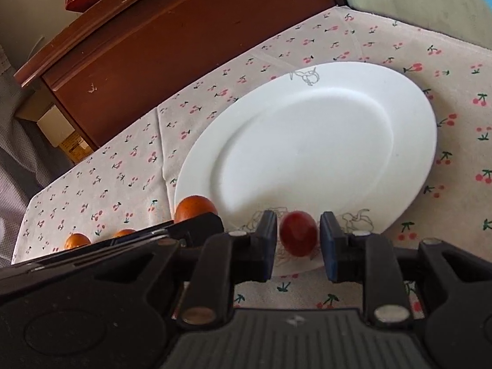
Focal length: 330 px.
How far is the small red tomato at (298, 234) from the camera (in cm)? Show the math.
True size ~ 2.0 cm
Endpoints: (298, 210), (298, 256)
Size in the image = 256 - 210 = 46 px
Distance from the camera = focal length * true size / size in the image = 330 * 2.0 / 46 = 14.3 cm
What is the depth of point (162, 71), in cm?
42.3
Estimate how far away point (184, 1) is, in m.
0.382
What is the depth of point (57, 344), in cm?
3.9
